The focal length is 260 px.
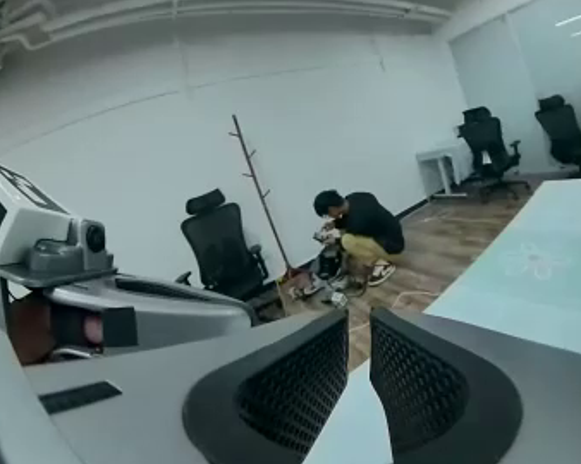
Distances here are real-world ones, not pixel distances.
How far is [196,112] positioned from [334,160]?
1.43m

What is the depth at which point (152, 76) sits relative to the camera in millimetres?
2067

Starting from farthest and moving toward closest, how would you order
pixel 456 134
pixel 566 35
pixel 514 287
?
1. pixel 456 134
2. pixel 566 35
3. pixel 514 287

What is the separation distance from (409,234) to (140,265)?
255.4 cm

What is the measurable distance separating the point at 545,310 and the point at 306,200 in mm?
2401

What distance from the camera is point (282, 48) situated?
232.4 centimetres

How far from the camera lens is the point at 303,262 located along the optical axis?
8.893 feet

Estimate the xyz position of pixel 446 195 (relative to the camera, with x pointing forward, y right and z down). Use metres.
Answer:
(2.994, 2.036, -0.438)

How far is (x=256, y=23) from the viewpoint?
221.5cm

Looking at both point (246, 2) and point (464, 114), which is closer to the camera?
point (246, 2)

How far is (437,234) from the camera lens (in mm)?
2261

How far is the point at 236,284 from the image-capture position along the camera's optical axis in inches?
76.61

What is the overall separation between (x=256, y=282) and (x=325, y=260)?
880 millimetres

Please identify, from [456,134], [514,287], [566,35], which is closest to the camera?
[514,287]

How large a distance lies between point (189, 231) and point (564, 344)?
2205mm

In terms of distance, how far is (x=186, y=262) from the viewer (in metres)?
2.37

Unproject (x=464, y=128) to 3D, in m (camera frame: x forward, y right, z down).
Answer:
(2.166, 1.815, -1.070)

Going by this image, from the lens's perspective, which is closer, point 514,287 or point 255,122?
point 514,287

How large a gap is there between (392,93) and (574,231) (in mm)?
2990

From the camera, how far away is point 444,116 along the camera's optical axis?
297.6 cm

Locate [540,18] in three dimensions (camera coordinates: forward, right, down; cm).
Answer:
(140.3, 275.4, -241.8)

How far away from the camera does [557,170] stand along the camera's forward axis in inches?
81.34
